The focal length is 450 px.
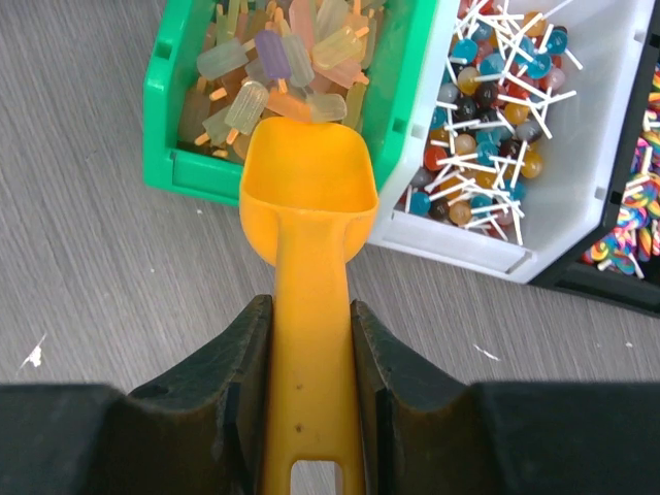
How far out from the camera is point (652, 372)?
0.353m

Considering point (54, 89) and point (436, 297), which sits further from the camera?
point (436, 297)

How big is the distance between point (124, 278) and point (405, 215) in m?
0.171

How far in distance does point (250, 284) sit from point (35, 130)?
152 millimetres

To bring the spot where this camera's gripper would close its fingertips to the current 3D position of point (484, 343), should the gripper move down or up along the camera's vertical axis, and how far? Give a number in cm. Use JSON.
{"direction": "down", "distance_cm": 4.9}

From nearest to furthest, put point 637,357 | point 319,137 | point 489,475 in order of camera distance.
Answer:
1. point 489,475
2. point 319,137
3. point 637,357

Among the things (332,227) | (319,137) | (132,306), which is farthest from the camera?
(132,306)

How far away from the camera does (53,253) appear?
10.03 inches

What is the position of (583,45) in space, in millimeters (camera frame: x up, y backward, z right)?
(123, -273, 154)

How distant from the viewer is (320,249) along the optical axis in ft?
0.469

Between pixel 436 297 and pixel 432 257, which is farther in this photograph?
pixel 436 297

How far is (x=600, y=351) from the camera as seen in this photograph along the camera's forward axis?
1.119 ft

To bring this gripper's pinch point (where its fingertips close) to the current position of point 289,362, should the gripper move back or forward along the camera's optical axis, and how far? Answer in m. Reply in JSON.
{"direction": "back", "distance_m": 0.037}

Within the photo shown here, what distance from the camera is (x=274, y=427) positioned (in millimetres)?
100

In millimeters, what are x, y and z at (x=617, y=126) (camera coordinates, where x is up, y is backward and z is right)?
(66, -244, 156)

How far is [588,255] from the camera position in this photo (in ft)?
0.937

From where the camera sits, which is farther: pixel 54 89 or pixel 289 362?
pixel 54 89

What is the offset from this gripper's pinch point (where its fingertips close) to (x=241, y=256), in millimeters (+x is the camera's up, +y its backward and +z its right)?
(14, -130, -49)

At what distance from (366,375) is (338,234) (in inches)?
2.57

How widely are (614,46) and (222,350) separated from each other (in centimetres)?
27.5

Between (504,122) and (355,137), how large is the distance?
0.376 ft

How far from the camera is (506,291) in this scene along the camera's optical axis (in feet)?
1.052

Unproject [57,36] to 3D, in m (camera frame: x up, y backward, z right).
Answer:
(0.121, -0.251, -0.156)

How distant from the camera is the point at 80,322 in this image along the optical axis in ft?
0.851

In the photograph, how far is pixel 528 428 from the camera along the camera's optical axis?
0.032m

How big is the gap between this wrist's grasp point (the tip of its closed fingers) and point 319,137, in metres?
0.093

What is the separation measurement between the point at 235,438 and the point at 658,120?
1.109 ft
